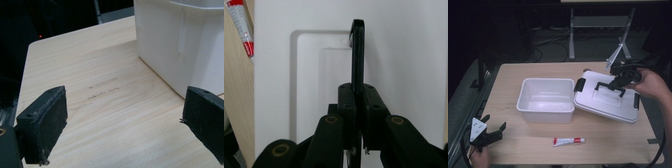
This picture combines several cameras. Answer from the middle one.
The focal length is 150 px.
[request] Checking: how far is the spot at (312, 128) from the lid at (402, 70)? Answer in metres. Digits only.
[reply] 0.118
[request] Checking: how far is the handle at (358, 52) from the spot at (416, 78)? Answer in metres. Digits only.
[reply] 0.100
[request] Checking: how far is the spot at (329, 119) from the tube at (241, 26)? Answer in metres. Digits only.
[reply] 0.296
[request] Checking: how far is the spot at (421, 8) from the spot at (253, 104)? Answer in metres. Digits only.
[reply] 0.312
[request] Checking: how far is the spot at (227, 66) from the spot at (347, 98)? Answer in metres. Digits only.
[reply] 0.301
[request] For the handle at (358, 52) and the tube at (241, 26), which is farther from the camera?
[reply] tube
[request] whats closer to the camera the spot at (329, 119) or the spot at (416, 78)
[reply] spot at (329, 119)
